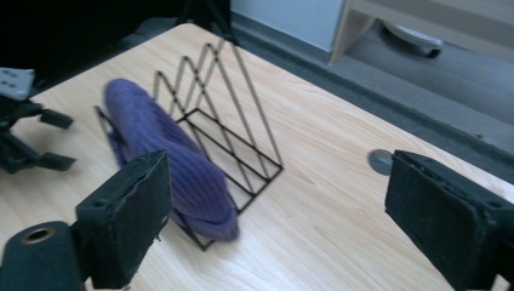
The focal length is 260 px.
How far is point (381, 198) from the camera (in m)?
0.364
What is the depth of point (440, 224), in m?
0.070
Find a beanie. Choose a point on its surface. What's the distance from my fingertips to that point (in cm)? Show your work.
Where the fingertips would meet: at (277, 160), depth: about 11.2 cm
Beanie: at (176, 164), depth: about 21.8 cm
Ahead = object depth - fingertip depth = 21.8 - 11.2 = 10.6 cm
Right of the fingertips: about -7.5 cm
Down from the fingertips: about 0.9 cm
Distance = sqrt(ahead^2 + right^2 + down^2) = sqrt(10.6^2 + (-7.5)^2 + 0.9^2) = 13.0 cm
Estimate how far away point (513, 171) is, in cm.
110.4
